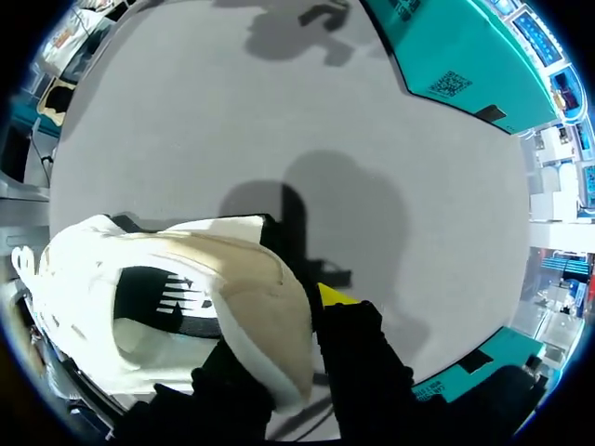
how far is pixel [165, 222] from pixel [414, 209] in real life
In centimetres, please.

Somewhere around 23.4 cm.

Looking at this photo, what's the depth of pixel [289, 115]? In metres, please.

About 0.160 m from the camera.

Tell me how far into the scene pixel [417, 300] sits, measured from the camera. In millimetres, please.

The camera is 169 mm from pixel [417, 300].

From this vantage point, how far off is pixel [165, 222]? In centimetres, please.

Looks like 15.0 cm.

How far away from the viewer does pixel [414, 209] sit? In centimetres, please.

Estimated at 16.8 cm.

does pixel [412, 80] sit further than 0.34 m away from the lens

no

